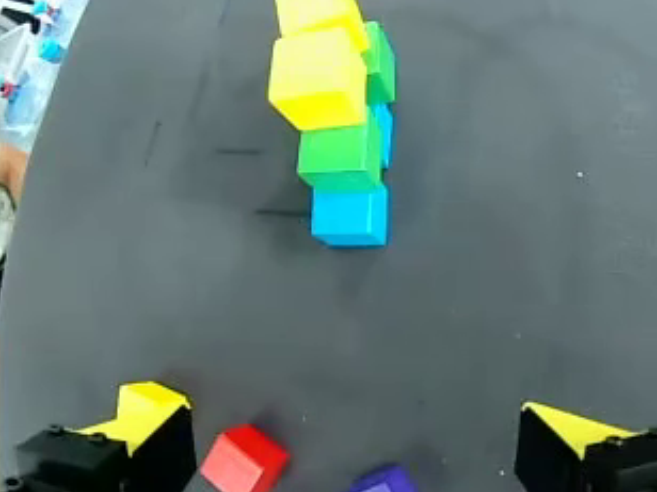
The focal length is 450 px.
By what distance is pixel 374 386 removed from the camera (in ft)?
0.712

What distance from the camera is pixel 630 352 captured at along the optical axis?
0.571 ft

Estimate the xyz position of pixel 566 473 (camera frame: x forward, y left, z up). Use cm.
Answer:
(7.2, -4.7, -4.6)

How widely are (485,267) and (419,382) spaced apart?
0.065 meters

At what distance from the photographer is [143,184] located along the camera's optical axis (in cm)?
29.8

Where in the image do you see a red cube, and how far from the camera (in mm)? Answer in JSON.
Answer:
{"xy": [244, 463], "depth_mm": 204}

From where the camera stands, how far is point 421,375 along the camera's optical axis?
210mm

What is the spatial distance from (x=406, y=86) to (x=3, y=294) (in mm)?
397

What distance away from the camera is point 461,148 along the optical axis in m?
0.223

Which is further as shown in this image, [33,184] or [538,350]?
[33,184]

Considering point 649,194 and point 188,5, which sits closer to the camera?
point 649,194

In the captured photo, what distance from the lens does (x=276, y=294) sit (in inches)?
9.67

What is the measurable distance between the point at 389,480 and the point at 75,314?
257 mm

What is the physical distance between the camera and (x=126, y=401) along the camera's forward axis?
0.235 meters

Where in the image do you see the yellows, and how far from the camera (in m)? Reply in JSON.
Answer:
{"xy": [316, 69], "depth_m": 0.159}

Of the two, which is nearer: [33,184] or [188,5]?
[188,5]

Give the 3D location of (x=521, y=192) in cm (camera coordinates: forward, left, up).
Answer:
(20.8, -9.6, 2.7)

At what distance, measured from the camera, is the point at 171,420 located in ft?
0.315

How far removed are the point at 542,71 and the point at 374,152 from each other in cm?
11.3
